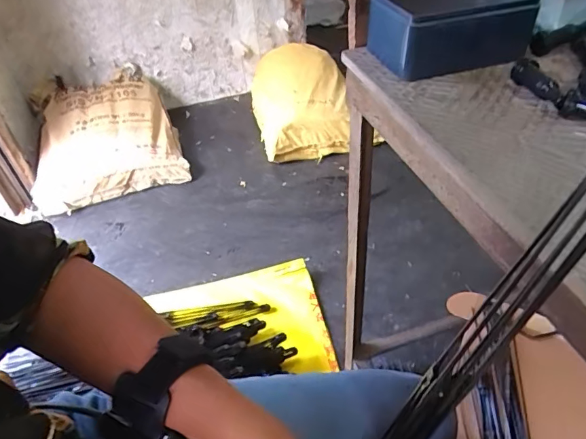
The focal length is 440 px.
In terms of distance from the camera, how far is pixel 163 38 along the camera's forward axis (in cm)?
165.6

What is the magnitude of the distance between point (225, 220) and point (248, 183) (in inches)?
7.44

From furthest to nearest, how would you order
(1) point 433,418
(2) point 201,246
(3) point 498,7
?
(2) point 201,246
(3) point 498,7
(1) point 433,418

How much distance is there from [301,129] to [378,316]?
0.72 metres

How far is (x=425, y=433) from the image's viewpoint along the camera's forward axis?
0.31m

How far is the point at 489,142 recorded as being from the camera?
1.174ft

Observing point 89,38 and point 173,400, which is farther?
point 89,38

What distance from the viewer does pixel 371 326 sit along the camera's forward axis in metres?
1.14

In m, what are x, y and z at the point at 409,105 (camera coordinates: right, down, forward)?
(0.110, -0.108, 0.417)

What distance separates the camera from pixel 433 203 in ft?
4.79

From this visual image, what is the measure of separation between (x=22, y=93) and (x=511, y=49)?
1680 millimetres

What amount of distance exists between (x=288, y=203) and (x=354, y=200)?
0.81 m

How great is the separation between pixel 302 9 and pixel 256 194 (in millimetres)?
777

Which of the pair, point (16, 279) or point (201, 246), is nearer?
point (16, 279)

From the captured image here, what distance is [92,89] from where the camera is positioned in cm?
165.5

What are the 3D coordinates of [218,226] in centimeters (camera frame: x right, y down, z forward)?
(-23.4, 2.3, 139.7)

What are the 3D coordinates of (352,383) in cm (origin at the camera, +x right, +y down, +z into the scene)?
(5.6, 15.6, 42.4)

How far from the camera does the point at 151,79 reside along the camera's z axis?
175.4cm

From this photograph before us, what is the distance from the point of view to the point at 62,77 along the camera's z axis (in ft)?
5.37

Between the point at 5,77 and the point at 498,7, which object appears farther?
the point at 5,77

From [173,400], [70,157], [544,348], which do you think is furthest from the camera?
[70,157]

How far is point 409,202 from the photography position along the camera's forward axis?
150.6 centimetres

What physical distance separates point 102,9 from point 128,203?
0.70 m
